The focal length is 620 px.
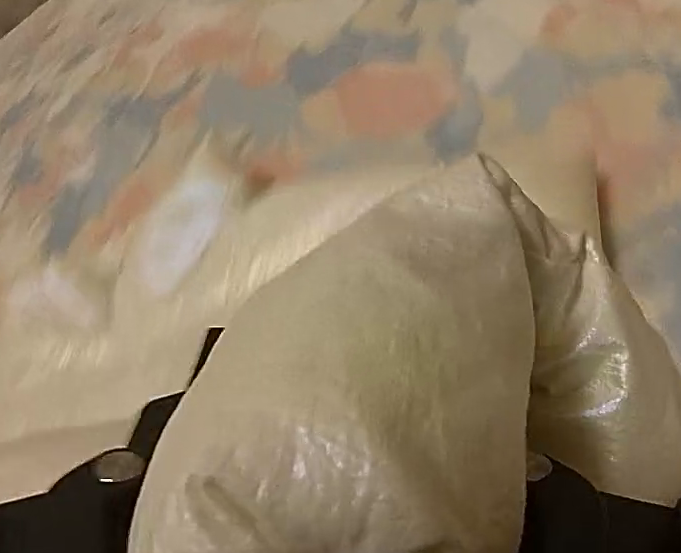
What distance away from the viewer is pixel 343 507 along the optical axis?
7.3 centimetres

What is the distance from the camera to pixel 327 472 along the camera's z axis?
0.242 ft

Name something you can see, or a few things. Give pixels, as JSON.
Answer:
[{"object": "jacket", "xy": [354, 415]}]

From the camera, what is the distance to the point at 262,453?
0.075 m

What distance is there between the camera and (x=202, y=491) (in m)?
0.073
